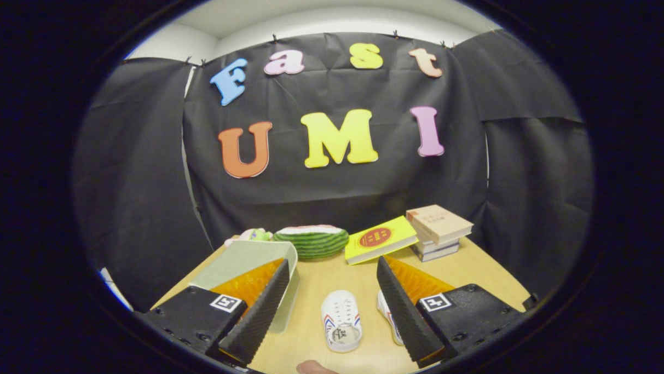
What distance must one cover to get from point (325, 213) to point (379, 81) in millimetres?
842

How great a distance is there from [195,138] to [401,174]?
1.212m

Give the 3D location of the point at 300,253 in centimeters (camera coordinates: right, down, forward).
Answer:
(-11.6, 28.0, 59.5)

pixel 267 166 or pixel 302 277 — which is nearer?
pixel 302 277

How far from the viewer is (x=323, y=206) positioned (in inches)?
33.79

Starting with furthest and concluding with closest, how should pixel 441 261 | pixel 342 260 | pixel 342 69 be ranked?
pixel 342 69, pixel 342 260, pixel 441 261

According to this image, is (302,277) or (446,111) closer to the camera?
(302,277)

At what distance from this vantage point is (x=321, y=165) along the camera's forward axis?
833 millimetres

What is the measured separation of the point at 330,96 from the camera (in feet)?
2.546

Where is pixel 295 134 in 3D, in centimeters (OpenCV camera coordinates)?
(-18.0, -29.2, 81.8)

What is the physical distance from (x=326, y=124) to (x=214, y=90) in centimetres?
83.3

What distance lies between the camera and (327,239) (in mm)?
600

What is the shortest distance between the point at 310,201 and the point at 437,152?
717 mm

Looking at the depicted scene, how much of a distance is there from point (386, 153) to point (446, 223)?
0.462 meters

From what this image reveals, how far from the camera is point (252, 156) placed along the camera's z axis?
84.9cm

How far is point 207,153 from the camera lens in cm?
84.2

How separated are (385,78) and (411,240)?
899 mm

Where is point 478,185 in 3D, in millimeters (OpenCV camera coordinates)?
(873, -6, 780)

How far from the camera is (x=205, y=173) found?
2.806 ft

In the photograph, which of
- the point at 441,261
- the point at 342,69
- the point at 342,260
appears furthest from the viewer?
the point at 342,69

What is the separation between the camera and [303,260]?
0.616 meters

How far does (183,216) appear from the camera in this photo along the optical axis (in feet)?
2.562
